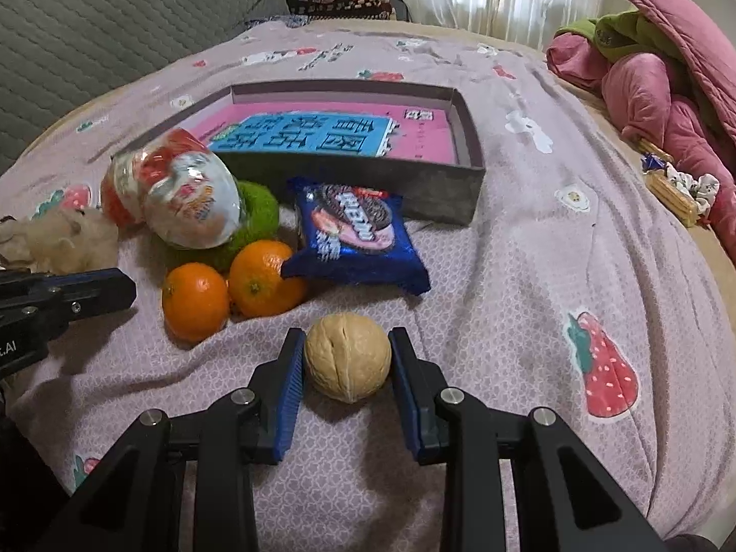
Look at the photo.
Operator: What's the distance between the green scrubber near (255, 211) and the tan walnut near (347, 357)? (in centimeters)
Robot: about 10.3cm
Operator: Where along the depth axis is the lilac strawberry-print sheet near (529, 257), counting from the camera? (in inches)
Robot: about 6.2in
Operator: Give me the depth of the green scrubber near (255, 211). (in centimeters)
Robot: about 16.6cm
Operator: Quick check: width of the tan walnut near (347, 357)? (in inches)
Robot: about 1.2in
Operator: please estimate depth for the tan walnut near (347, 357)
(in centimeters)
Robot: about 9.8cm
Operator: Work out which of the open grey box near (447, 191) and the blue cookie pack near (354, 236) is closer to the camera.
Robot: the blue cookie pack
